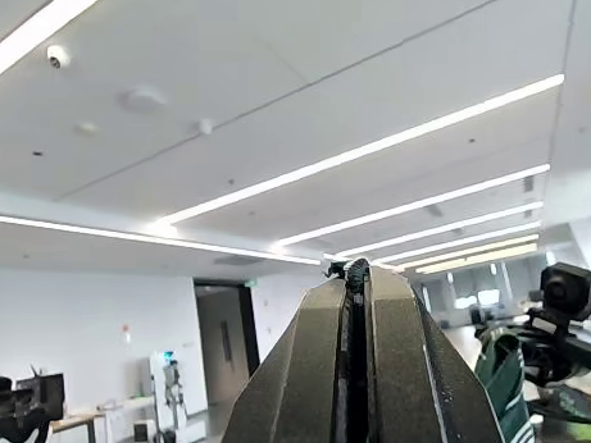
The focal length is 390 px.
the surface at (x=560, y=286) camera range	35.6 centimeters
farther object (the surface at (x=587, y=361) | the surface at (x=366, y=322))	the surface at (x=587, y=361)
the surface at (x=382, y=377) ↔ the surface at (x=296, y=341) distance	1.7 centimeters
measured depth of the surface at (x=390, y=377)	5.6 centimeters
